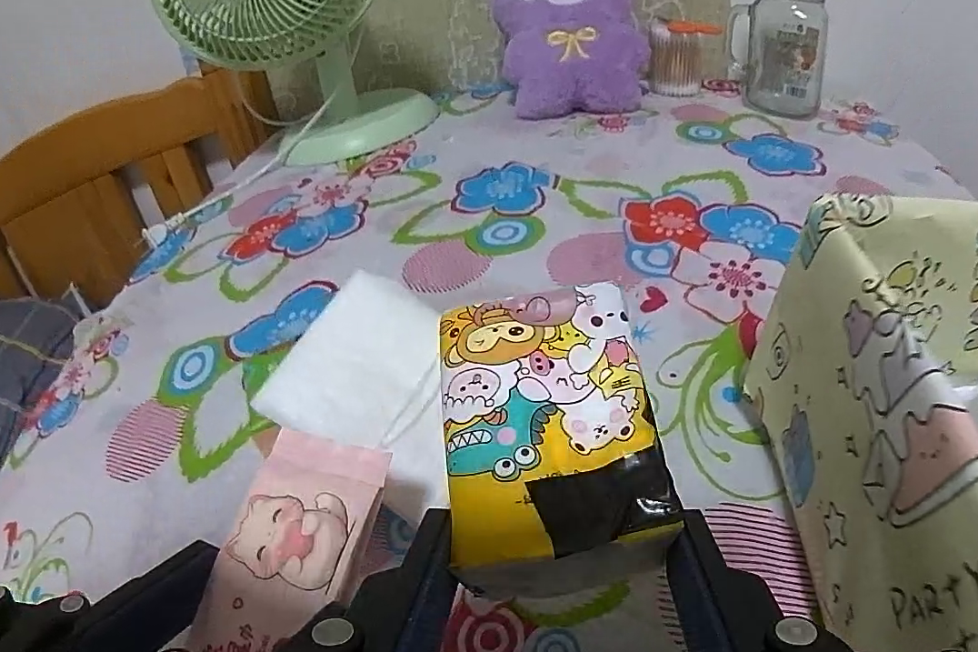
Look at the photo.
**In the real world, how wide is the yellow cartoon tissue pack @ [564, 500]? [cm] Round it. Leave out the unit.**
5

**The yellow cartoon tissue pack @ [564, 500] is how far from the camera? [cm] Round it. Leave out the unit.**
11

